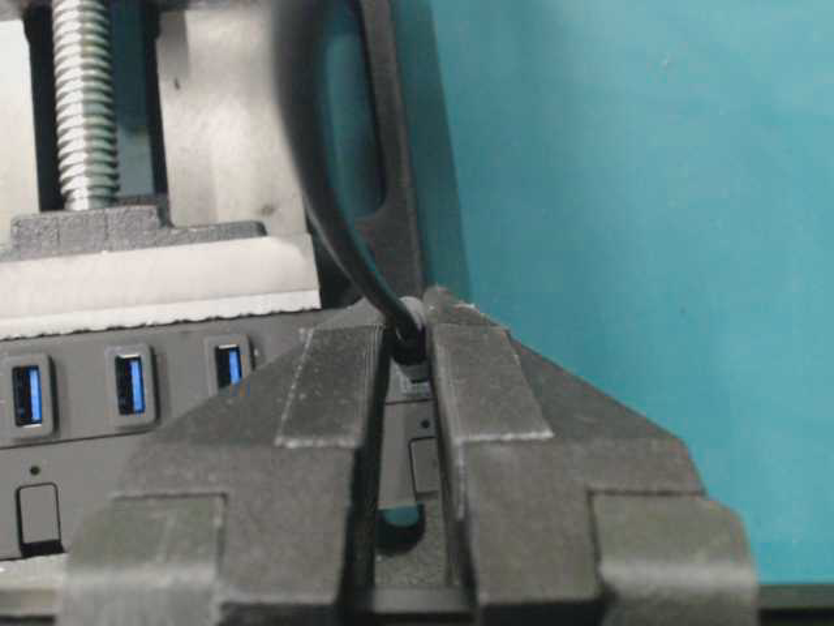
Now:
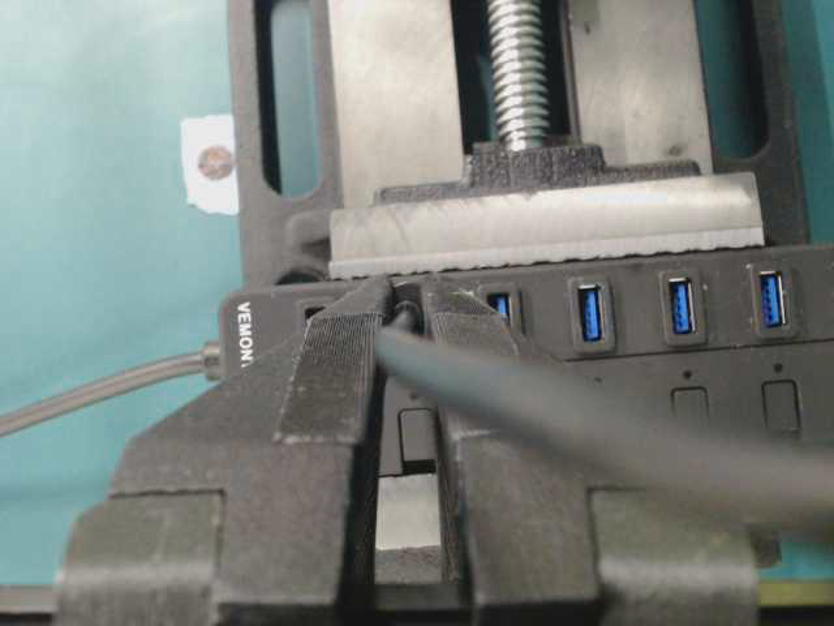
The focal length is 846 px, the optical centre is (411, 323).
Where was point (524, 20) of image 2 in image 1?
[91, 74]
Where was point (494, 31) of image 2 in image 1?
[59, 84]
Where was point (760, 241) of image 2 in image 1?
[316, 304]
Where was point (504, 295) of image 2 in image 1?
[35, 367]
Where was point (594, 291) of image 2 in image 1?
[137, 360]
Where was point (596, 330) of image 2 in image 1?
[139, 402]
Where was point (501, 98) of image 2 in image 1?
[63, 154]
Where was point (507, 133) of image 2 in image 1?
[69, 192]
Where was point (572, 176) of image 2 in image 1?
[128, 238]
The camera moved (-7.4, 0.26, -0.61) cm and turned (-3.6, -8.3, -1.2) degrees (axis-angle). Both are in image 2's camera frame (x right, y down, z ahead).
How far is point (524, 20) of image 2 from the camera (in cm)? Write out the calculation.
Match in image 1: (91, 74)
Lens distortion: small
Without the rotation = (91, 74) rotated by (3.6, 8.3, 1.2) degrees = (225, 22)
Shift in x = 225 - 524 = -299 px
Pixels from centre = 225 - 411 = -186 px
Depth = (focal length · move right - pixels from centre · move ahead) / shift = (846 · (-7.4) - (-186) · (-0.61)) / (-299) = (-6260.4 - 113.46) / (-299) = -6373.86 / (-299) = 21.3 cm
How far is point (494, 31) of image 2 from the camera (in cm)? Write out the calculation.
Match in image 1: (59, 84)
Lens distortion: small
Without the rotation = (59, 84) rotated by (3.6, 8.3, 1.2) degrees = (196, 32)
Shift in x = 196 - 494 = -298 px
Pixels from centre = 196 - 411 = -215 px
Depth = (focal length · move right - pixels from centre · move ahead) / shift = (846 · (-7.4) - (-215) · (-0.61)) / (-298) = (-6260.4 - 131.15) / (-298) = -6391.55 / (-298) = 21.4 cm
